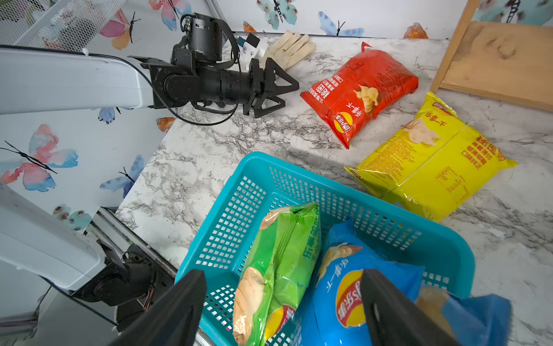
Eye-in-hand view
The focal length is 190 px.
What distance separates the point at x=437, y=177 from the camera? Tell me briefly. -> The estimated depth of the point at x=437, y=177 from the camera is 29.5cm.
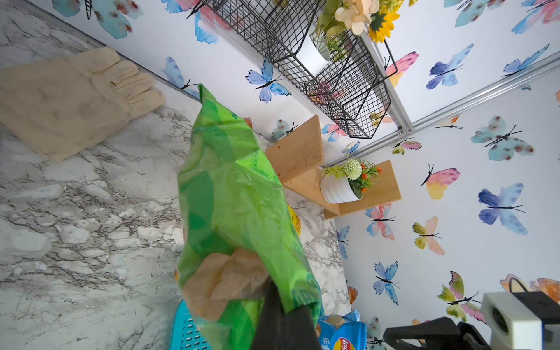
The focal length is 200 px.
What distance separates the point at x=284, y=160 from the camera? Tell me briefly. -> The estimated depth of the point at x=284, y=160 from the camera is 58.5cm.
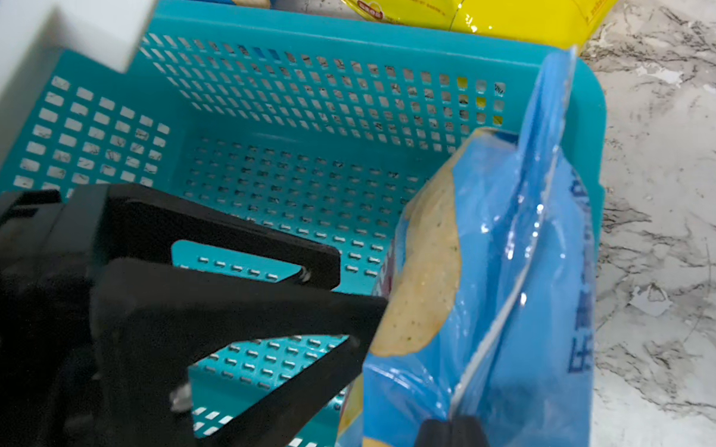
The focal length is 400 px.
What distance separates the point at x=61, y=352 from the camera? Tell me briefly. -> The estimated depth of the point at x=61, y=352 from the camera is 9.8cm.
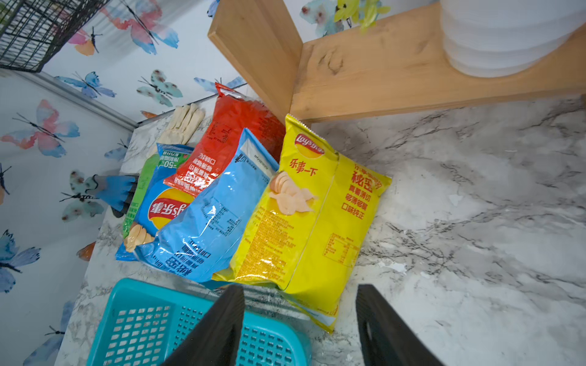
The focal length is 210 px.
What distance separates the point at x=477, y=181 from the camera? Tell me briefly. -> The estimated depth of the point at x=477, y=181 from the camera is 25.4cm.
